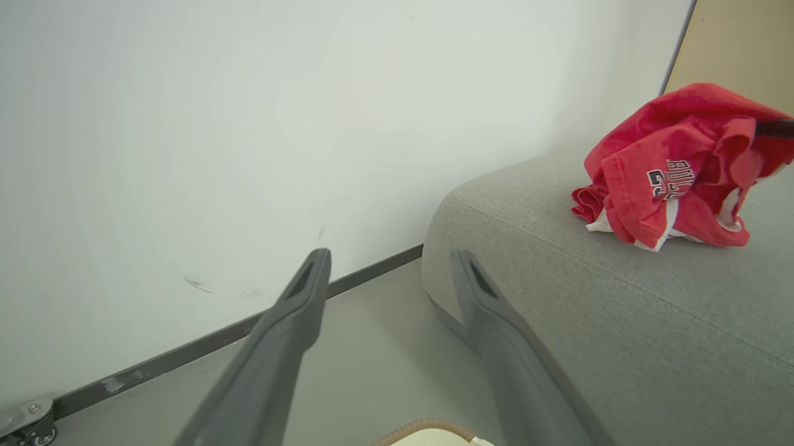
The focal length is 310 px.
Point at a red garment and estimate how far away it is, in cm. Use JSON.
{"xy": [677, 165], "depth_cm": 32.5}
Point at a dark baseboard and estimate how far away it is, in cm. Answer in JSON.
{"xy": [172, 360], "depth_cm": 60.3}
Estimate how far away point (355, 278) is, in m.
0.82
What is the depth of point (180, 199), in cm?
50.8
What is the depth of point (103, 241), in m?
0.46
